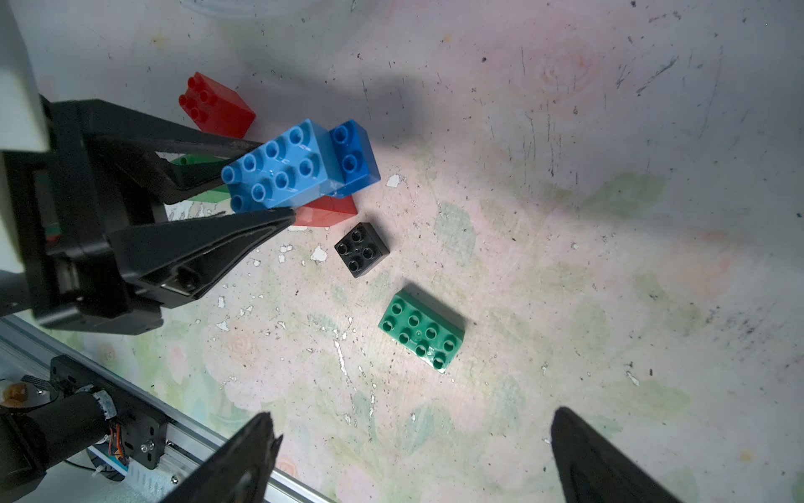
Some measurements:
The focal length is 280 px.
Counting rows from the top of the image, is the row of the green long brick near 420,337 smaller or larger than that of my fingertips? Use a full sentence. The row number is smaller for the green long brick near 420,337.
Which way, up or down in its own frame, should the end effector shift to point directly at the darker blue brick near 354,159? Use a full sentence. To aim directly at the darker blue brick near 354,159, the end effector must shift, in its own frame, up.
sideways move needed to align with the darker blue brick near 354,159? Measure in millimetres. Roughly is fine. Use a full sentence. The sideways correction needed to align the end effector with the darker blue brick near 354,159 is 31 millimeters to the left.
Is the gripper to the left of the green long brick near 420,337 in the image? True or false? true
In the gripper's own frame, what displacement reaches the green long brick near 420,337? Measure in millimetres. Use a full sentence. In the end effector's own frame, reaching the green long brick near 420,337 takes a move of 10 millimeters to the right, 66 millimeters down and 115 millimeters forward.
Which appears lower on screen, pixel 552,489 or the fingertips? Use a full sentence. Pixel 552,489 is lower in the shot.
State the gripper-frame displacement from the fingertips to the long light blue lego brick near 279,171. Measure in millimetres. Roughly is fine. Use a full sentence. The displacement from the fingertips to the long light blue lego brick near 279,171 in the end-effector frame is 68 millimeters to the left, 60 millimeters up and 88 millimeters forward.
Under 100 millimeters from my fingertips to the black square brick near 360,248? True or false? false
